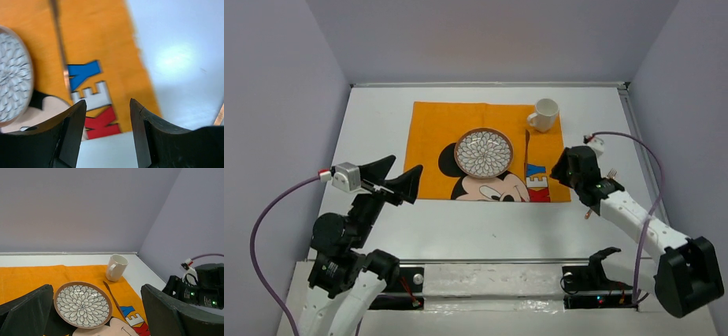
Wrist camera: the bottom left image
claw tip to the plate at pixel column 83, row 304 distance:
17.6 in
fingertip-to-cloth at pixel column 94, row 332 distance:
15.9 in
